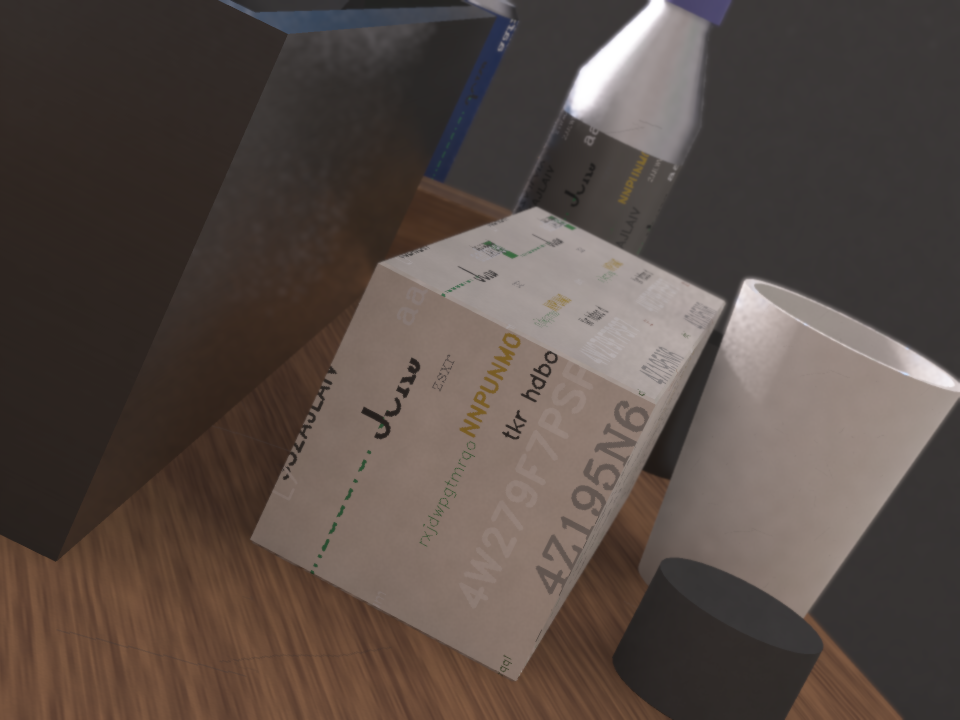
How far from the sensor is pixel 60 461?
40.2 centimetres

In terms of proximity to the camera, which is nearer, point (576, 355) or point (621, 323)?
point (576, 355)

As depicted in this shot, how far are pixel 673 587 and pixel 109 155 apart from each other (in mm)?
184

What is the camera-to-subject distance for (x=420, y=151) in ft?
2.40

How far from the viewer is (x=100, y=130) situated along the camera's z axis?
15.29 inches

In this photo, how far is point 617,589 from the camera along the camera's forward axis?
0.56 metres

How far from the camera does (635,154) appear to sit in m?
0.74

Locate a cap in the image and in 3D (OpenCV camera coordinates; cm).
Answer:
(714, 647), at (5.7, 7.0, 47.7)

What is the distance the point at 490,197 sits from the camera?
3.05 meters

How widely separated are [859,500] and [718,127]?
2.46 meters

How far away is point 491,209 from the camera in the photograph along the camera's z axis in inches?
33.55

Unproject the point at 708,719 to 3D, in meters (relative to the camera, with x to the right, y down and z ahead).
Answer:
(0.056, 0.089, 0.481)

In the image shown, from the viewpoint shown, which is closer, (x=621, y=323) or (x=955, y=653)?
(x=621, y=323)

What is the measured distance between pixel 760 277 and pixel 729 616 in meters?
2.54

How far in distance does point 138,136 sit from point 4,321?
0.05 meters

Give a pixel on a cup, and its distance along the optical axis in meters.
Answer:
(795, 444), 0.548 meters

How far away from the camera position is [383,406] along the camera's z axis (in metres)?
0.46

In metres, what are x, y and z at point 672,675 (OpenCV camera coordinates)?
(0.048, 0.078, 0.482)

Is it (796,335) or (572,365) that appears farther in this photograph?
(796,335)
